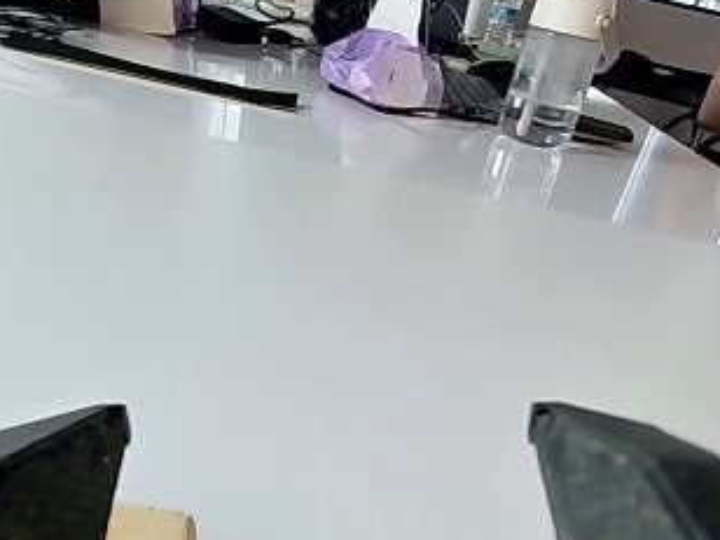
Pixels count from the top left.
The camera is separated from the surface at (578, 424) by nine centimetres.
Of the surface at (312, 1) and the surface at (5, 506), nearest the camera position is the surface at (5, 506).
From where the picture was taken, the surface at (61, 438) is about eight centimetres away.
Weighing the surface at (646, 433) against the surface at (347, 92) for camera distance, the nearer is the surface at (646, 433).
